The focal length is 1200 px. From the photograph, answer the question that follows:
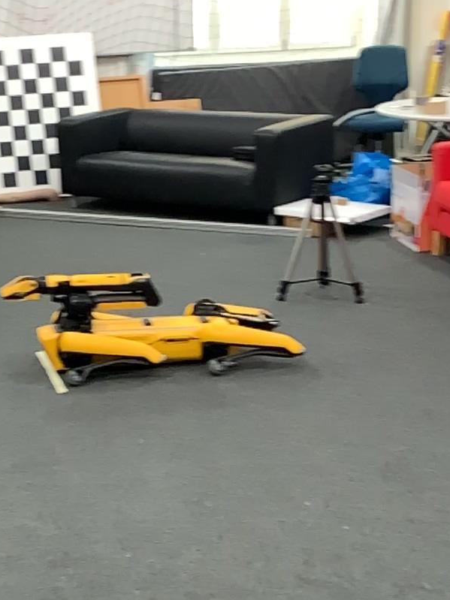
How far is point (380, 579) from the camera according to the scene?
3.32 meters

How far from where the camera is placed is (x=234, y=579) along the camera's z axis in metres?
3.31

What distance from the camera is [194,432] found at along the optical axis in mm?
4343

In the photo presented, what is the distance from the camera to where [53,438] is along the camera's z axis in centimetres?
427
